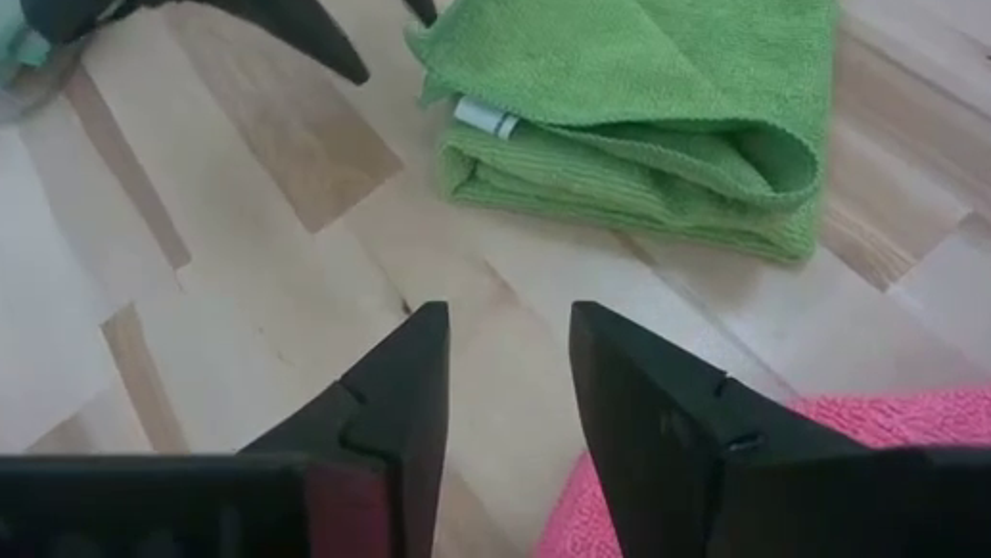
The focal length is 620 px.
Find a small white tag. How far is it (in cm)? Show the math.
Pixel: (483, 117)
Opposite edges: (457, 107), (512, 129)
Size in the image = sqrt((512 - 457)^2 + (129 - 107)^2) = 59 px
Physical size: about 2.0 cm
Distance = focal length * physical size / size in the image = 620 * 2.0 / 59 = 21.0 cm
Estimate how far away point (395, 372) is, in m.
0.076
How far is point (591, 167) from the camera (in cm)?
20.0
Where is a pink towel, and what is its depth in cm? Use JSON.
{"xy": [988, 415], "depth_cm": 15.8}
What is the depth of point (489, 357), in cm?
20.7
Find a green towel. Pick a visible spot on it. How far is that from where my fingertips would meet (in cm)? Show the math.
Where the fingertips would meet: pixel (509, 322), depth: about 10.9 cm
Green towel: pixel (633, 29), depth: about 22.2 cm
Forward = object depth - fingertip depth = 22.2 - 10.9 = 11.3 cm
Right of the fingertips: about 5.6 cm
Down from the fingertips: about -8.5 cm
Total distance = sqrt(forward^2 + right^2 + down^2) = sqrt(11.3^2 + 5.6^2 + (-8.5)^2) = 15.2 cm
